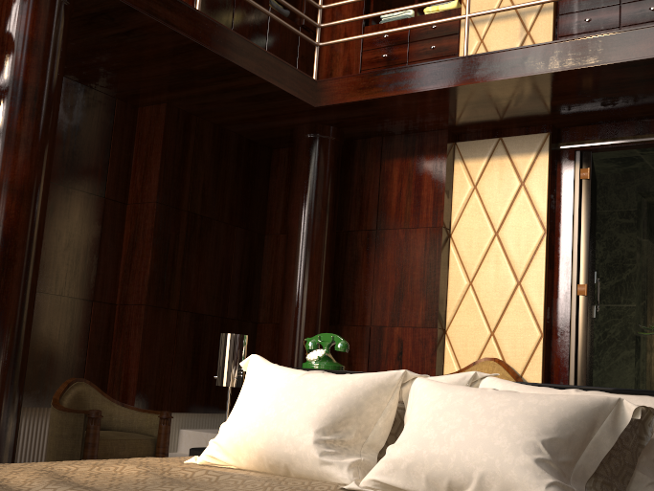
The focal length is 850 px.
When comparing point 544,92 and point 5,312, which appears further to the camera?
point 544,92

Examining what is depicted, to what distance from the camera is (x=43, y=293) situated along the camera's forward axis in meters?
4.60

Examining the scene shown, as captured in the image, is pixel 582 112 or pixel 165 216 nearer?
pixel 582 112

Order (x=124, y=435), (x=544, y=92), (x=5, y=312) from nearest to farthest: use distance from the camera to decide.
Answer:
(x=5, y=312), (x=124, y=435), (x=544, y=92)

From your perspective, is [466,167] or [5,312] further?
[466,167]

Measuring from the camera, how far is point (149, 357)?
4.91 meters

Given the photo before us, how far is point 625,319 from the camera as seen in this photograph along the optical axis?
19.9 ft

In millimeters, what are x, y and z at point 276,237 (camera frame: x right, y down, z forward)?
(-346, -52, 5786)

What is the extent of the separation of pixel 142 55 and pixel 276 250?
6.02ft

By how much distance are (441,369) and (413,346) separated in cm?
22

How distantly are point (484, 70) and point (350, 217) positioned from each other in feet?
4.77

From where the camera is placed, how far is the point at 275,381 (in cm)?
213

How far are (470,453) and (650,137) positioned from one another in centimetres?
350

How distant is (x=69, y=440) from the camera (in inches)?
150

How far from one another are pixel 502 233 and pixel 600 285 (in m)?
1.61

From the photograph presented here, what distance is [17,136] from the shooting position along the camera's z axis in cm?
341

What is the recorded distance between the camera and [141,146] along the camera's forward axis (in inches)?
202

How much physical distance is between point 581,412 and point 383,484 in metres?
0.44

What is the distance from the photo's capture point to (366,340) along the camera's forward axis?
5259 mm

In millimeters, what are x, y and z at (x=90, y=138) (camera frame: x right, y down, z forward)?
(-1366, -619, 4892)

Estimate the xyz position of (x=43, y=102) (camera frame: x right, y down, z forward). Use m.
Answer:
(-1.17, -0.59, 3.49)

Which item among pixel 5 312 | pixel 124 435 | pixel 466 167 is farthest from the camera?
pixel 466 167

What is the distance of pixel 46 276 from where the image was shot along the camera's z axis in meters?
4.60
